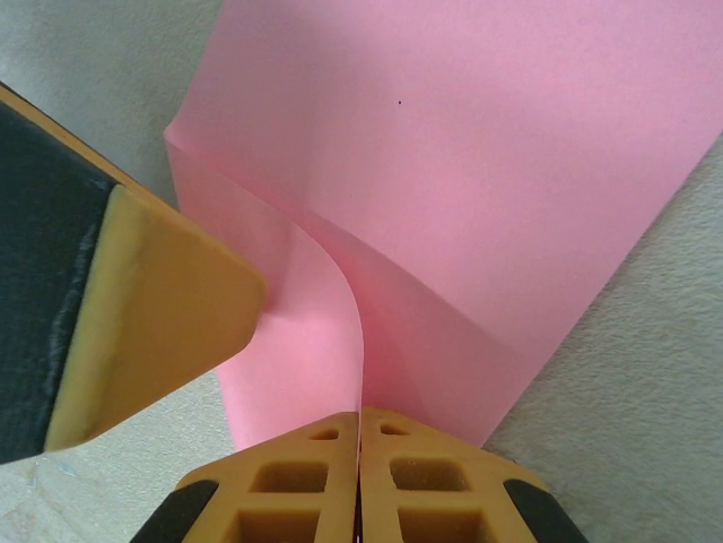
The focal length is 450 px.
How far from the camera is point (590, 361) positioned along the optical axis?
0.248 feet

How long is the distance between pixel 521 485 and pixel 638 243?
0.137ft

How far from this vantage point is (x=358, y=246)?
91mm

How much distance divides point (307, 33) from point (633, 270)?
0.08m

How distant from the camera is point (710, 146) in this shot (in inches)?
2.59

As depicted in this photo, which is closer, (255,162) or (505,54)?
(505,54)

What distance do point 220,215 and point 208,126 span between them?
22mm

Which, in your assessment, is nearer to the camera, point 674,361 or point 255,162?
point 674,361

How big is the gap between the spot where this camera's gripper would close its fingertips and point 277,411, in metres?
0.02

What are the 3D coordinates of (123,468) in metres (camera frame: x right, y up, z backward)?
(-0.070, -0.059, -0.131)

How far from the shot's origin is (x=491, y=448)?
84 millimetres

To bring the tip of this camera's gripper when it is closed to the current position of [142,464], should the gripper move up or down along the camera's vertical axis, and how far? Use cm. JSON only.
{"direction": "down", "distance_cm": 2.2}

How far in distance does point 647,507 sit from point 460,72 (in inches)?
3.20

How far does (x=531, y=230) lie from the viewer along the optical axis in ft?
0.25

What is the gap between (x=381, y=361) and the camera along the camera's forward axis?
91 millimetres

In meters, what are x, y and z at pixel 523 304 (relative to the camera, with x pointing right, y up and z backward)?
(0.029, -0.006, -0.079)

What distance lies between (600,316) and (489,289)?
0.73 inches

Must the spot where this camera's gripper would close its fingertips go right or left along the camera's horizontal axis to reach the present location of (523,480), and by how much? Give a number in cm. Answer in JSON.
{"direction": "right", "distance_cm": 2.3}

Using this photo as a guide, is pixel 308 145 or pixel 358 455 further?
pixel 308 145

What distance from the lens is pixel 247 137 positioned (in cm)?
10.1

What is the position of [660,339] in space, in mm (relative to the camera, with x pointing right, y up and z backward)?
(48, -11, -71)

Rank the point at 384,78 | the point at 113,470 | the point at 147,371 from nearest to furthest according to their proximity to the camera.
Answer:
1. the point at 147,371
2. the point at 384,78
3. the point at 113,470

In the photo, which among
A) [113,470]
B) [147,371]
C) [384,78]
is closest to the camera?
[147,371]

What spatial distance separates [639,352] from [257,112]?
0.290ft

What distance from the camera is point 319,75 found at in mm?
92

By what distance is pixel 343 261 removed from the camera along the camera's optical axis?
9.3cm

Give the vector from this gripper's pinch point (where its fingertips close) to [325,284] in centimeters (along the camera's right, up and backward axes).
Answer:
(-0.8, 3.1, -0.1)
